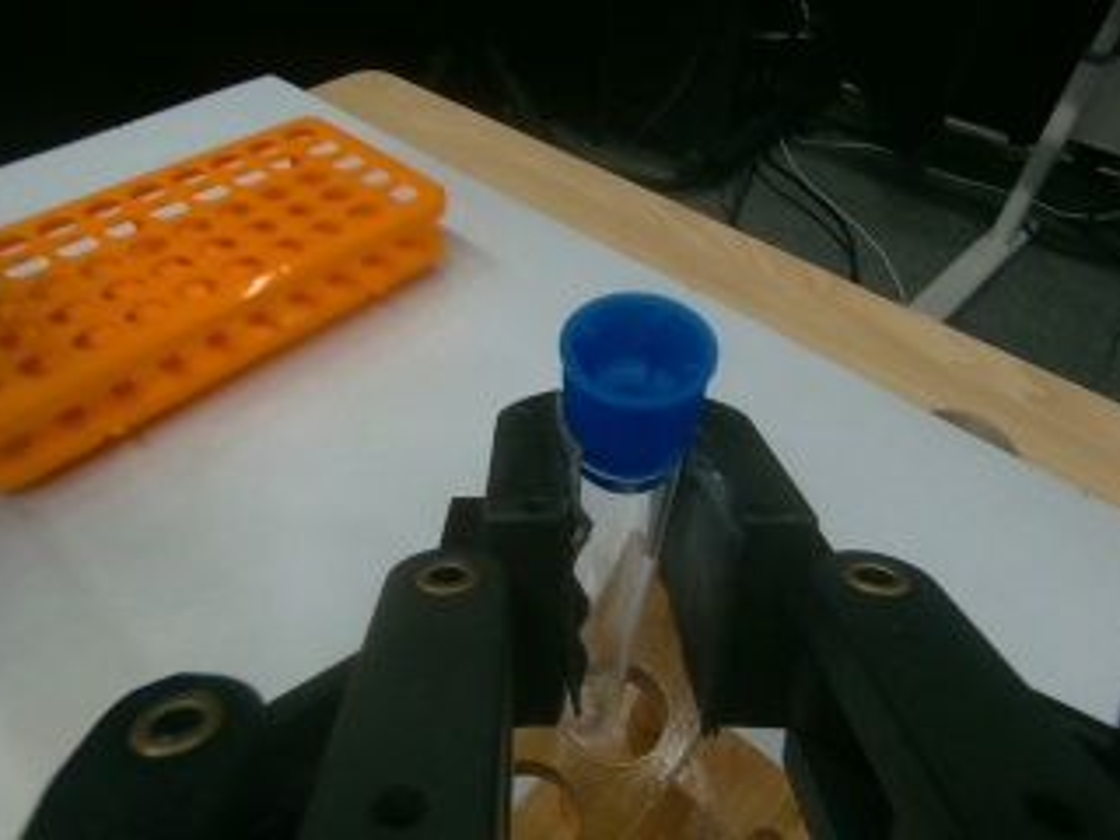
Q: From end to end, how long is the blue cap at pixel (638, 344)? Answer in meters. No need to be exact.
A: 0.02 m.
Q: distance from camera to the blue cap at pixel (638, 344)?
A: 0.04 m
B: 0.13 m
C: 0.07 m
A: C
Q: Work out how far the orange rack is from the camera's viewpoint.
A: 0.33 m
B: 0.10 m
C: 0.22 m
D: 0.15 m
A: A
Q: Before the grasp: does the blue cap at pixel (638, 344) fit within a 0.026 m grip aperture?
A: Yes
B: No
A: A
